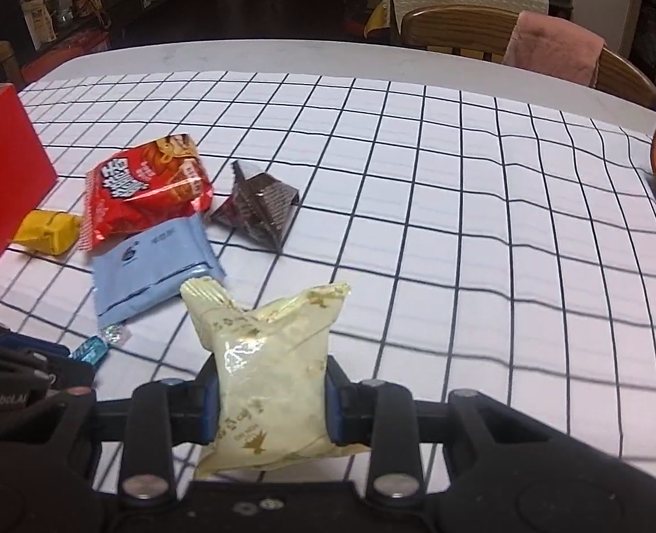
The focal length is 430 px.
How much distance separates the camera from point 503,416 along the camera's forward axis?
82 millimetres

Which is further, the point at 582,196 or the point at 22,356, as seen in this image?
the point at 582,196

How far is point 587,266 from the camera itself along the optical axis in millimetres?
268

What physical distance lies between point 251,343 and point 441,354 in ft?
0.444

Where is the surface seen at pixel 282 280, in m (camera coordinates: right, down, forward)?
(-0.028, 0.009, 0.263)

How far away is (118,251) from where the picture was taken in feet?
0.858

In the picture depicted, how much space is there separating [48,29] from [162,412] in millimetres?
2857

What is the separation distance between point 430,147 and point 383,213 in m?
0.098

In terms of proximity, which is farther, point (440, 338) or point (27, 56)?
point (27, 56)

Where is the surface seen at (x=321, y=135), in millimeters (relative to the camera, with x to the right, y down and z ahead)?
(-4, -115, 366)

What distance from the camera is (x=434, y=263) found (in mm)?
270

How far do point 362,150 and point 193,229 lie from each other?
0.161 metres

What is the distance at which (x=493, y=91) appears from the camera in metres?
0.427

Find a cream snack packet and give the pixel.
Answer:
(271,368)

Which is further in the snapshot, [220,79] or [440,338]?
[220,79]

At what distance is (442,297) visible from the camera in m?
0.254

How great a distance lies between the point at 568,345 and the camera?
0.230 meters

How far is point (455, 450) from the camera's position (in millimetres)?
81
